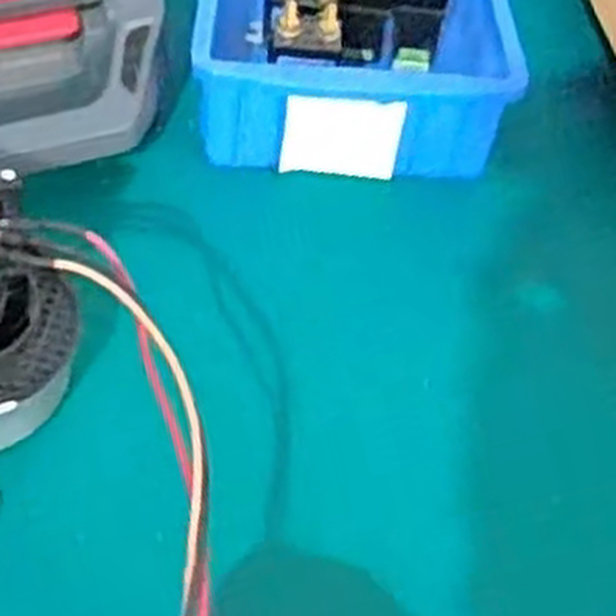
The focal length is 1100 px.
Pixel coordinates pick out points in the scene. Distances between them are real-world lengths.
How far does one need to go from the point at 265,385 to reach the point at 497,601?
5.79 inches

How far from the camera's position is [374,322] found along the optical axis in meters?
0.57

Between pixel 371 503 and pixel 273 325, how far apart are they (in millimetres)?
105

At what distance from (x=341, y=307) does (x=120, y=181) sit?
14.2cm

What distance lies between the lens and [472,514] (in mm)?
520

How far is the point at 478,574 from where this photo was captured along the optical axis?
49.9 centimetres

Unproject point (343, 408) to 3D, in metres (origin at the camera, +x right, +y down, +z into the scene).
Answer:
(0.017, 0.049, 0.536)

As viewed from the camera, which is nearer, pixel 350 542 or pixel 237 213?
pixel 350 542

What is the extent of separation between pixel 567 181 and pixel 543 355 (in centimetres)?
11.6

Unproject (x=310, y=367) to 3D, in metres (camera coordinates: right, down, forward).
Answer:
(0.001, 0.030, 0.545)

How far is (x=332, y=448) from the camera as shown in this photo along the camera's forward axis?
0.52 m

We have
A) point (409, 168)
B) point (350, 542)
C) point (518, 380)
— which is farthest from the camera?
point (409, 168)

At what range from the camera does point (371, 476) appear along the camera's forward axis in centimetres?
51.9

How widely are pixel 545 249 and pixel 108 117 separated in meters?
0.25

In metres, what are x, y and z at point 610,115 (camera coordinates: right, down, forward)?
(0.182, -0.116, 0.673)

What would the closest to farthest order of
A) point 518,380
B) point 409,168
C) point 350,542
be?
point 350,542 → point 518,380 → point 409,168

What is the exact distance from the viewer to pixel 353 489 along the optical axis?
51.2cm

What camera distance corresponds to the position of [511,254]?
1.973ft

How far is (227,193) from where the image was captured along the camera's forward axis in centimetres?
60.6

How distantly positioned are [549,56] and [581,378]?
0.767 ft

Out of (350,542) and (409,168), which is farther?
(409,168)

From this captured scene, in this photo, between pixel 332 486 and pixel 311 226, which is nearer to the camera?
pixel 332 486

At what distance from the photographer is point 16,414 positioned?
468 mm
